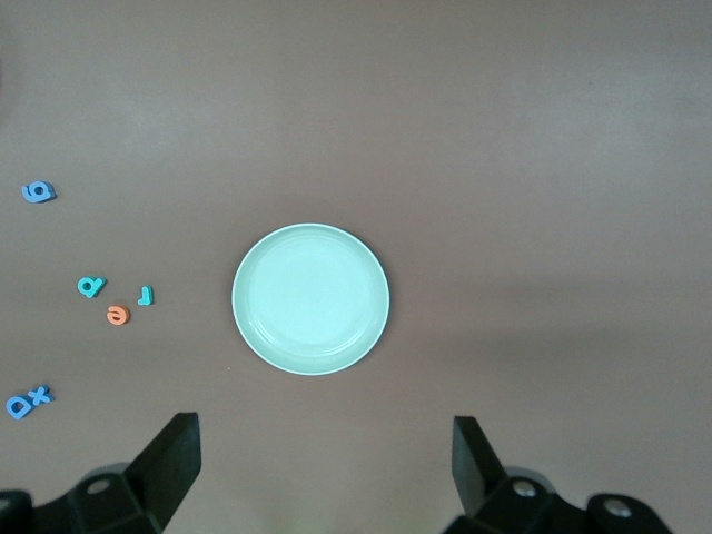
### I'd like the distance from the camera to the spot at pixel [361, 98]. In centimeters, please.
52.3 centimeters

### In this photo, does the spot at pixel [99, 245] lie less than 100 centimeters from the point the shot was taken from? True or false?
true

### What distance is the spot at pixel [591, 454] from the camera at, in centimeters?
61.8 centimeters

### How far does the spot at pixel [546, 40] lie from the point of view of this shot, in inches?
20.1 inches

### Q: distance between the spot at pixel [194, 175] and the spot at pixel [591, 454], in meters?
0.672 meters

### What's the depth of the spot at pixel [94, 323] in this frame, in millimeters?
578 millimeters

